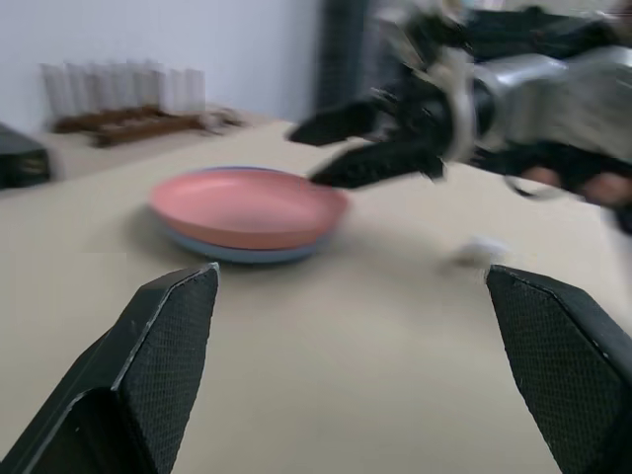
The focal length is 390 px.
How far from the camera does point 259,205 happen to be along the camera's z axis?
1.418ft

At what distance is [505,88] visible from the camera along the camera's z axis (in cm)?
27.5

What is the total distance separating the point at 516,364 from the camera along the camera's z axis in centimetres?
8.7

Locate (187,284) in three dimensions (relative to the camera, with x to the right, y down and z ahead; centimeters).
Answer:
(-2.8, 1.0, 8.2)

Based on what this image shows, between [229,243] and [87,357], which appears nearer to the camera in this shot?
[87,357]

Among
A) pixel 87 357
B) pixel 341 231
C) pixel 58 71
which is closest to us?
pixel 87 357

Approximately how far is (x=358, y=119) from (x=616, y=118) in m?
0.179

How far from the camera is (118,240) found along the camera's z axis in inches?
13.87

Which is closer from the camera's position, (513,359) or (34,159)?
(513,359)

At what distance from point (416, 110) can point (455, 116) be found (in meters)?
0.028

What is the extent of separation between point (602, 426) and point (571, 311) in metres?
0.019

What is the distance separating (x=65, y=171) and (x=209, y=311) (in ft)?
1.637

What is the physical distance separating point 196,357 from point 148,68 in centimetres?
79.8

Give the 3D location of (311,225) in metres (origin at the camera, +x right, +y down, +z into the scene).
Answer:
(-0.006, -0.012, 0.400)

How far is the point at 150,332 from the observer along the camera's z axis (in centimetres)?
6.5

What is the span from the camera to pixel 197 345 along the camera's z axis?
8.6cm

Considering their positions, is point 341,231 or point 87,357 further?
point 341,231

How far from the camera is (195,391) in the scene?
0.270ft

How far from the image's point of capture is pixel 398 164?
0.896ft

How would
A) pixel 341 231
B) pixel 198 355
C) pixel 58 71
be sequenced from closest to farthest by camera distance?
pixel 198 355 < pixel 341 231 < pixel 58 71

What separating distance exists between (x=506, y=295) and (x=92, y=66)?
75.4cm

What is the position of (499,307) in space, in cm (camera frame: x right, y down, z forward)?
(4.5, 1.7, 9.5)

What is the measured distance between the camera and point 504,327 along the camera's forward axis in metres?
0.093
